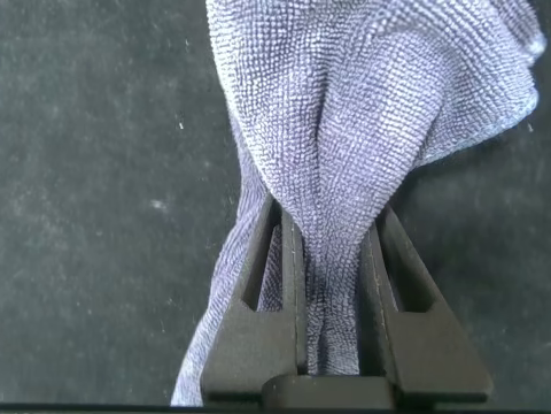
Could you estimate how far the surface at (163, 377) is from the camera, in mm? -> 157 mm
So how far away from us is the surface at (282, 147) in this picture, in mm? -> 106 mm
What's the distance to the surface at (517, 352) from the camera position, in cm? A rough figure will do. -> 14 cm
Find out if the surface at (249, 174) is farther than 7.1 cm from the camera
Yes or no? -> Yes
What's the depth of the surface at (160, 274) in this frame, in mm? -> 144 mm
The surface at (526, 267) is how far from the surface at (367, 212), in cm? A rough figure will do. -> 7 cm
